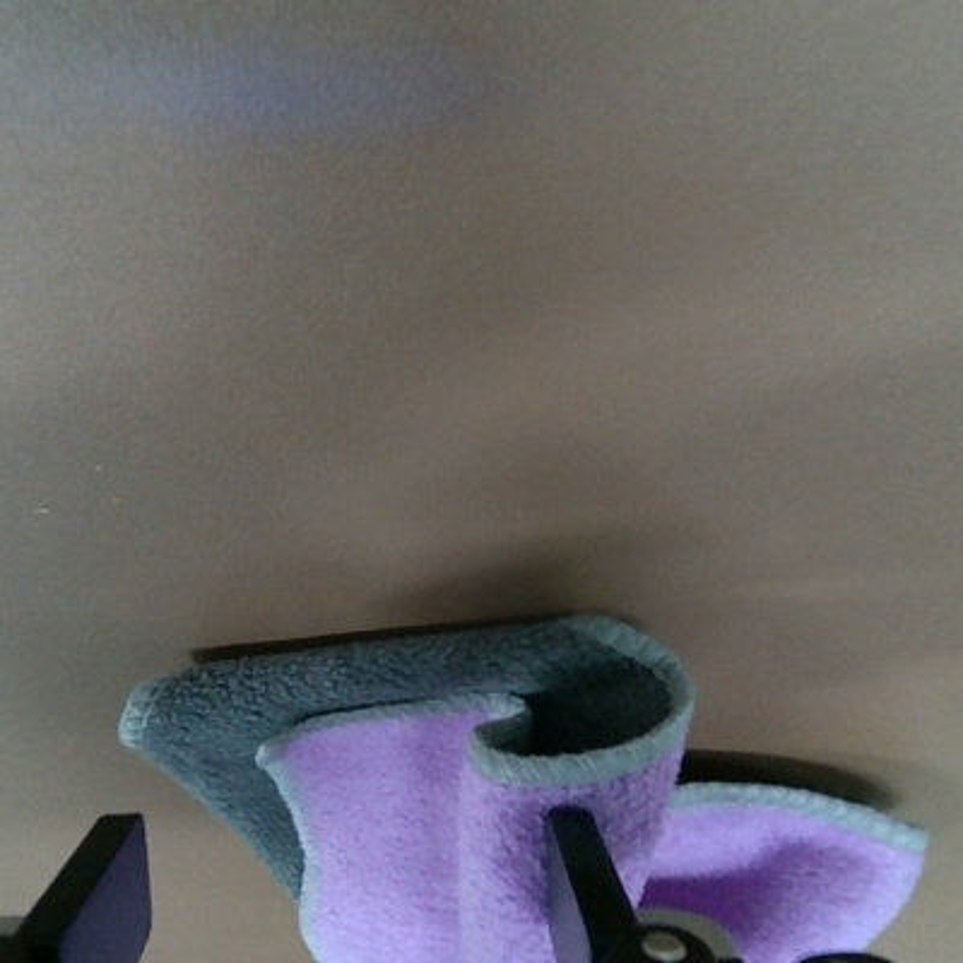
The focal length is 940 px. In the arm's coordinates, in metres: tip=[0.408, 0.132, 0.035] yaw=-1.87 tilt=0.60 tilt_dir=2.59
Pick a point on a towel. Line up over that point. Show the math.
Towel: pixel (391, 771)
Where the gripper would land: (373, 733)
Gap right in the picture ≈ 0.005 m
Gap up in the picture ≈ -0.008 m
Picture right, in the arm's axes = (cos(yaw), sin(yaw)) = (cos(-1.87), sin(-1.87)) = (-0.295, -0.956)
Picture up, in the arm's axes = (-sin(yaw), cos(yaw)) = (0.956, -0.295)
Move = gap right × picture right + gap up × picture up = 0.005 × (-0.295, -0.956) + (-0.008) × (0.956, -0.295) = (-0.009, -0.002) m
Goal = tip + move = (0.408, 0.132) + (-0.009, -0.002) = (0.399, 0.130) m
Length of the move = √((-0.009)² + (-0.002)²) = 0.009 m
Already lined up (within 0.02 m)? 0.009 < 0.02, so yes
